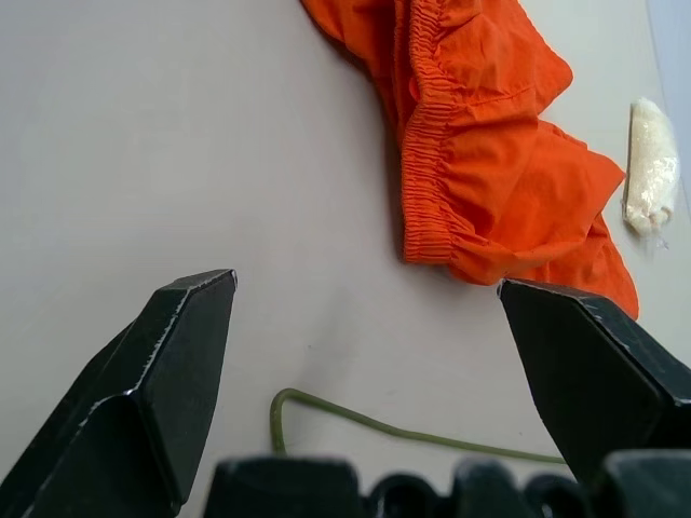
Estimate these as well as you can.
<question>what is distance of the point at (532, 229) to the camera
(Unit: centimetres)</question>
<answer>23.6</answer>
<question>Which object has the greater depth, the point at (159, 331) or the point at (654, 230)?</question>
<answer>point at (654, 230)</answer>
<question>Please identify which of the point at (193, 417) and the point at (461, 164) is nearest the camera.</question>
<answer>point at (193, 417)</answer>
